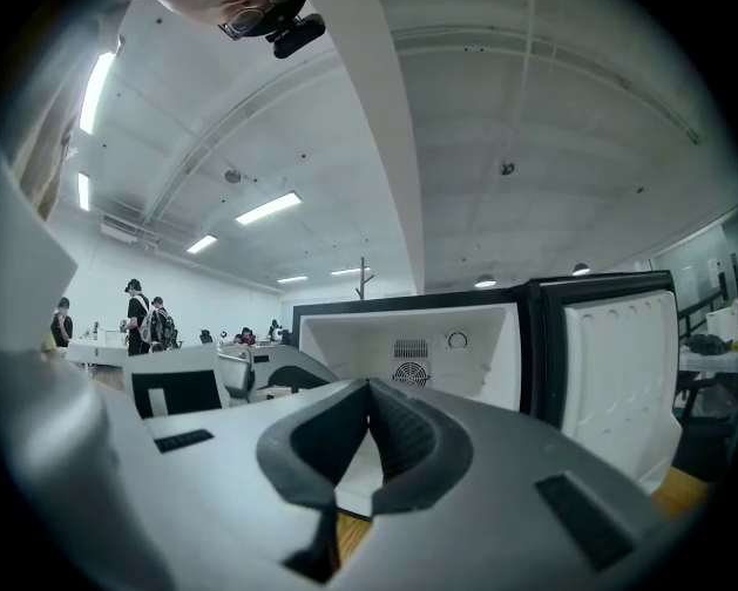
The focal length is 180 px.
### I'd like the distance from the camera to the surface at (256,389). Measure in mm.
Close to 125 millimetres.

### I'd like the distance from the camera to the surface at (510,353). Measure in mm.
Close to 203 millimetres.

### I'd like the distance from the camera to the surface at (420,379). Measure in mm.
Close to 406 millimetres.

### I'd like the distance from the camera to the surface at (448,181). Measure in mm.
Close to 2323 millimetres.

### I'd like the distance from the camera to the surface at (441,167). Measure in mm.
Close to 2116 millimetres.

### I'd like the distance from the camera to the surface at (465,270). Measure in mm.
Close to 4687 millimetres.

